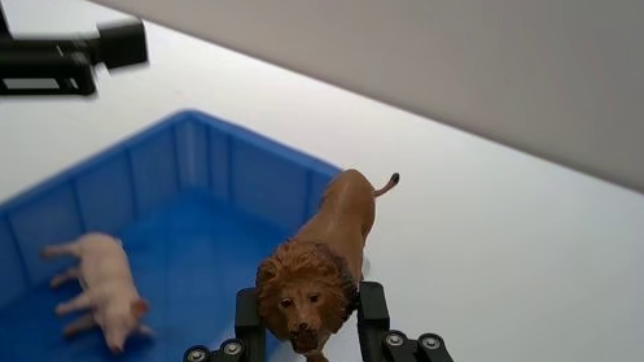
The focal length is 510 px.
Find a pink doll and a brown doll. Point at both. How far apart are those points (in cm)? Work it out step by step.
Pink doll: at (97, 283), depth: about 31.3 cm
Brown doll: at (329, 249), depth: about 17.0 cm
Gap across the image: about 14.0 cm
Depth gap = 31.3 - 17.0 = 14.3 cm
Distance = sqrt(gap across the image^2 + depth gap^2) = sqrt(14.0^2 + 14.3^2) = 20.0 cm
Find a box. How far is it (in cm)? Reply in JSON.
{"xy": [0, 239], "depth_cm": 30.8}
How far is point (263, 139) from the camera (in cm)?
39.2
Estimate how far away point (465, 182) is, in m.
0.489
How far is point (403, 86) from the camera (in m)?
0.597
